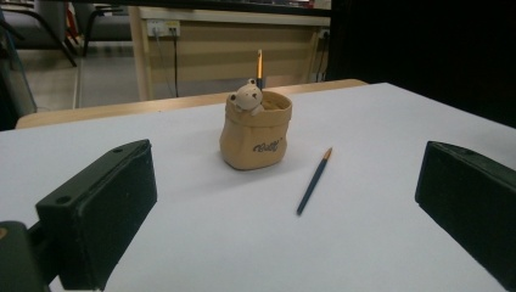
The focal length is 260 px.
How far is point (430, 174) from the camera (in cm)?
8.8
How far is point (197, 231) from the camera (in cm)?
23.3
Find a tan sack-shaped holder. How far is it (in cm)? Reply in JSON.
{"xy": [254, 138], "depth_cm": 29.3}
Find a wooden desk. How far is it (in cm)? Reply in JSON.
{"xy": [231, 41], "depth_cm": 164.8}
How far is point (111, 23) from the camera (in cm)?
316.2
